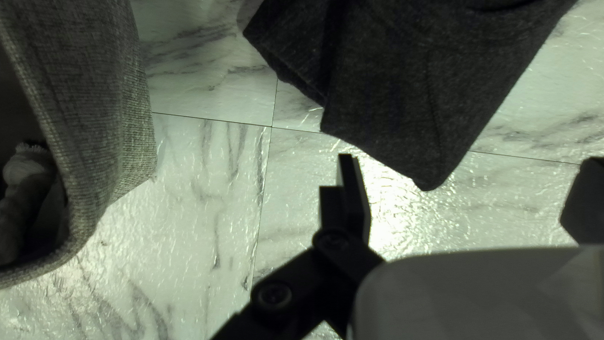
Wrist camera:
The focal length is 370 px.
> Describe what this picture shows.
A black gripper is near a dark grey piece of cloth on a white marble-patterned surface, with a grey woven fabric container at the left.
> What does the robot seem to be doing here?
It seems to be picking up or moving clothing, perhaps to put it in a basket.
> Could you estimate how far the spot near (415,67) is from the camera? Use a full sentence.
Seen from the camera, the spot near (415,67) lies at a depth of 0.205m.
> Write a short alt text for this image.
Wrist camera view of a black gripper beside dark fabric and a grey fabric bin on a marbled surface.
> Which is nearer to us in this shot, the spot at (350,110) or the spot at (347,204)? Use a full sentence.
Of the spot at (350,110) and the spot at (347,204), nearest the camera position is the spot at (347,204).
